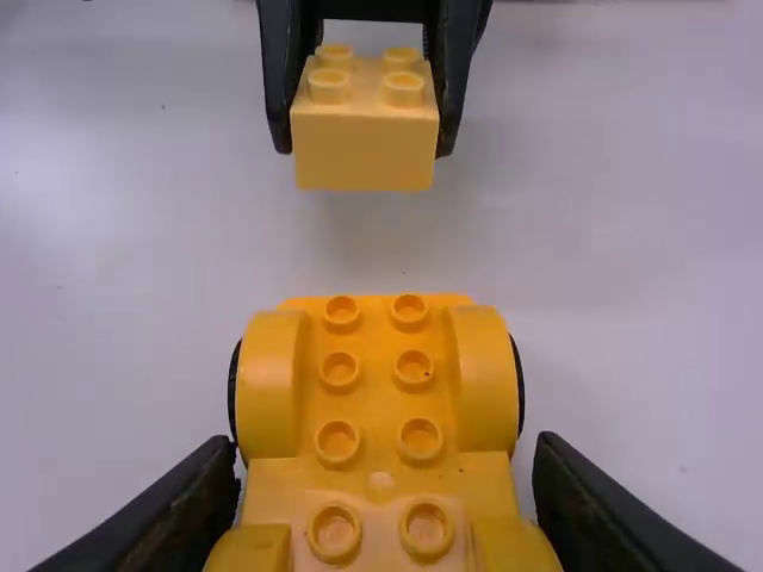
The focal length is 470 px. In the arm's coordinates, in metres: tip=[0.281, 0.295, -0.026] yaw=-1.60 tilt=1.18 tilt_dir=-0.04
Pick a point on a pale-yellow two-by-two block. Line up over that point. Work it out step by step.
Pale-yellow two-by-two block: pixel (364, 159)
Spot straight below the gripper: (386, 462)
Gap right in the image ~ -0.006 m
Gap up in the image ~ 0.055 m
Image right, in the arm's axes = (cos(yaw), sin(yaw)) = (cos(-1.60), sin(-1.60)) = (-0.029, -1.000)
Image up, in the arm's axes = (-sin(yaw), cos(yaw)) = (1.000, -0.029)
Move = gap right * image right + gap up * image up = -0.006 * (-0.029, -1.000) + 0.055 * (1.000, -0.029) = (0.055, 0.004) m
Goal = tip + move = (0.281, 0.295) + (0.055, 0.004) = (0.336, 0.299) m
Length of the move = sqrt(0.055**2 + 0.004**2) = 0.055 m
Lined up before the move (within 0.02 m)? 0.055 >= 0.02, so no
